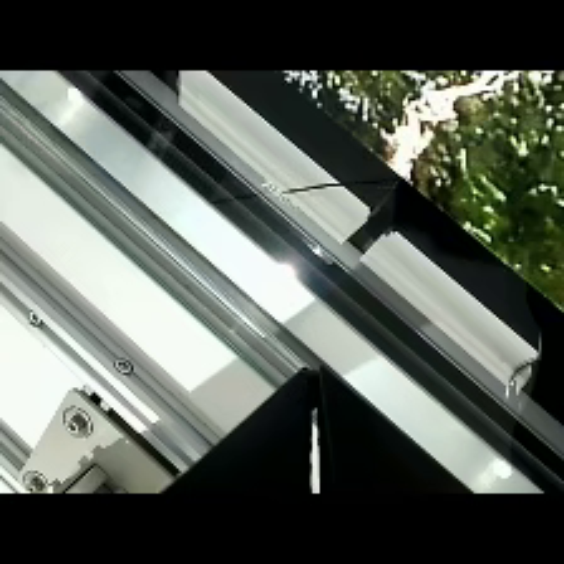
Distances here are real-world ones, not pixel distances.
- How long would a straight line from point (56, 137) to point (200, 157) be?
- about 8.4 cm
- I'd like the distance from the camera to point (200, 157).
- about 28.0 cm
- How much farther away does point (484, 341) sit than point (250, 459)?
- about 16.6 cm
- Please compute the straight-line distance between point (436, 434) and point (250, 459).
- about 21.0 cm
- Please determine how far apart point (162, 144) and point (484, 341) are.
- about 18.4 cm
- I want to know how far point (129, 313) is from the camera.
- about 32.0 cm
